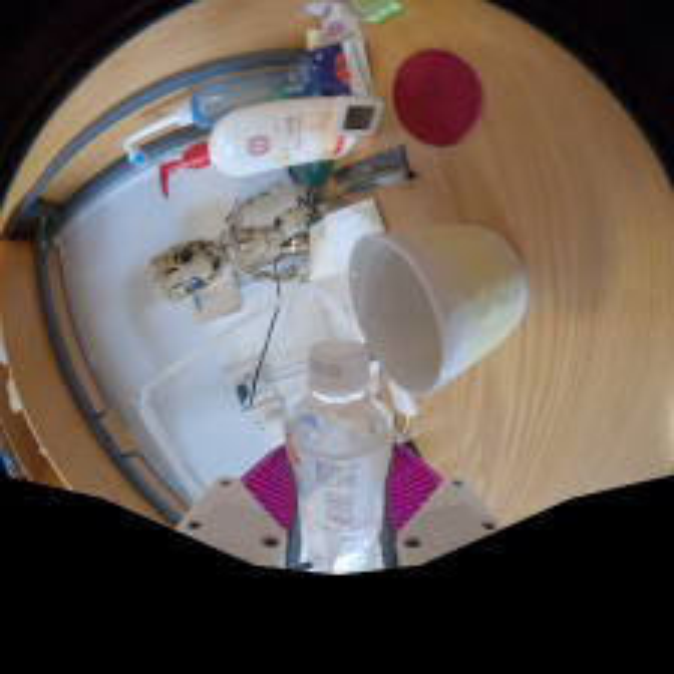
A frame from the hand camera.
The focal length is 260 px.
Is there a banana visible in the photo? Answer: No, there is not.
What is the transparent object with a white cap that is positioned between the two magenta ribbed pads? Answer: A plastic bottle
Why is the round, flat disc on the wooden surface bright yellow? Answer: The round, flat disc is not yellow; it is dark red.
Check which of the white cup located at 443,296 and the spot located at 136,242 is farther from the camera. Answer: The spot located at 136,242
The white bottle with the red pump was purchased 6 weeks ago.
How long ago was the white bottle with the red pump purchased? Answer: 6 weeks ago
